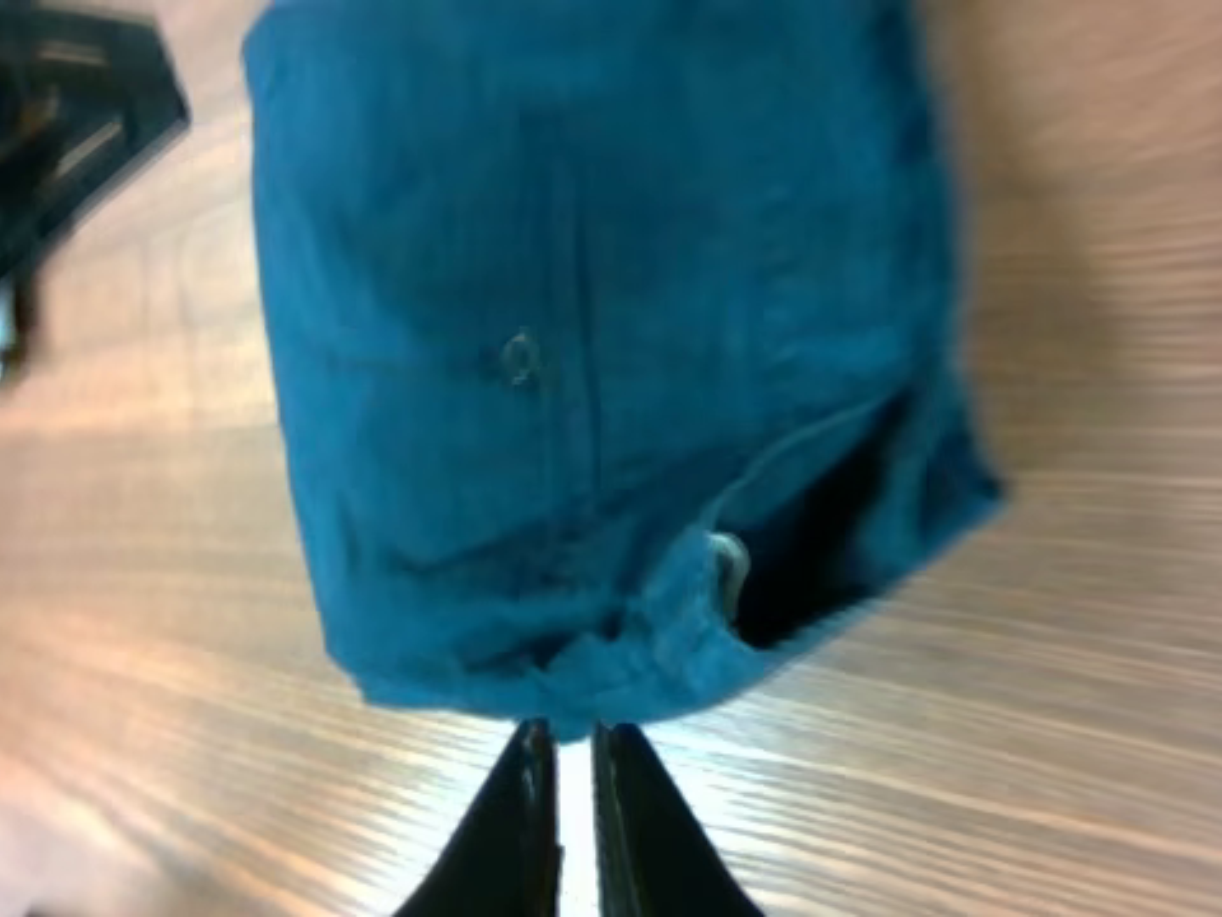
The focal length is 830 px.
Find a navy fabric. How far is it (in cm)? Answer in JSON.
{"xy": [609, 227], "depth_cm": 25.0}
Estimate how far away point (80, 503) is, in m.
0.507
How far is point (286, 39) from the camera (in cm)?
28.5
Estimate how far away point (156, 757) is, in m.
0.479
